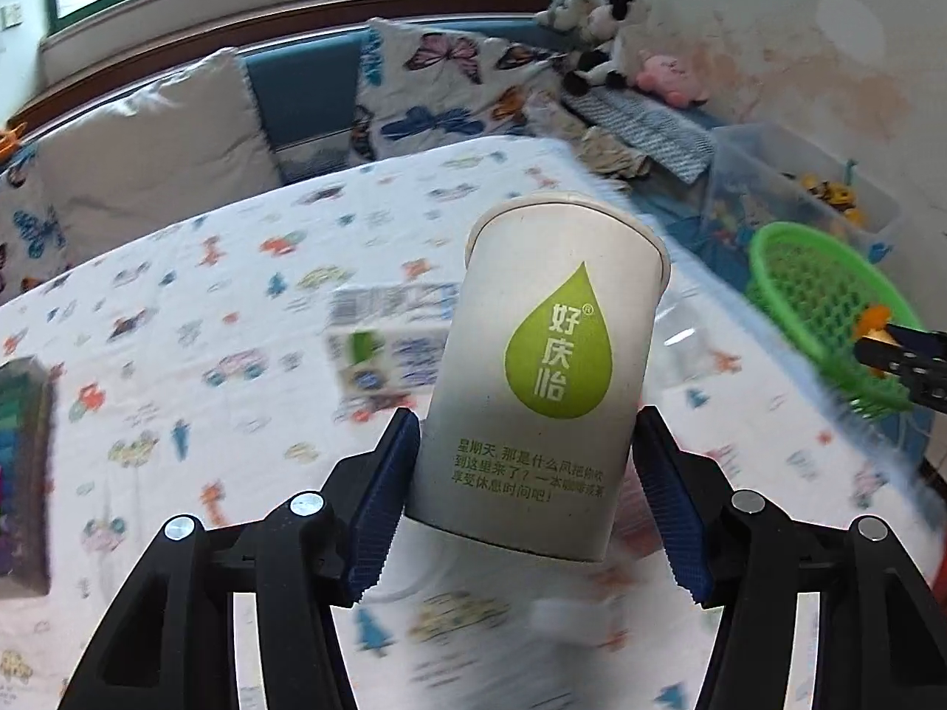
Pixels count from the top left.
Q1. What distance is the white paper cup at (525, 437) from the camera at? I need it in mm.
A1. Measured from the camera, the white paper cup at (525, 437) is 93 millimeters away.

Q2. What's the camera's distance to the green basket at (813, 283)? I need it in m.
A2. Relative to the camera, the green basket at (813, 283) sits at a depth of 0.511 meters.

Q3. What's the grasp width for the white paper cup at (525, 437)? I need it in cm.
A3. The true width of the white paper cup at (525, 437) is 4.7 centimeters.

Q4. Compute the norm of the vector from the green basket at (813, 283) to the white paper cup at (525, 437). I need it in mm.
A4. The white paper cup at (525, 437) lies at a distance from the green basket at (813, 283) of about 569 millimeters.

